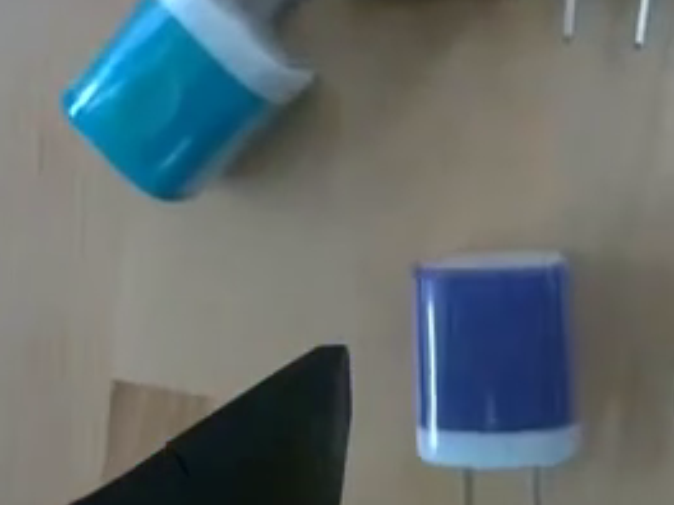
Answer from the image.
100 millimeters: is the point at [21, 478] farther than that from the camera?
Options: Yes | No
Answer: Yes
Is the distance from the camera to the point at [47, 457] greater than the distance to the point at [534, 289]?
Options: No | Yes
Answer: Yes
How much is the distance from the point at [21, 478] to the glossy purple charger located at [491, 358]?
Options: 57 millimeters | 119 millimeters
Answer: 119 millimeters
Okay, the point at [254, 353] versus the glossy purple charger located at [491, 358]: which one's closer to the camera?
Options: the glossy purple charger located at [491, 358] | the point at [254, 353]
Answer: the glossy purple charger located at [491, 358]
Distance from the point at [534, 289] to the point at [146, 103]?
Options: 72 millimeters | 33 millimeters | 156 millimeters | 15 millimeters
Answer: 72 millimeters
Of the point at [75, 404] and the point at [146, 103], is the latter farther from the camera?
Options: No | Yes
Answer: No
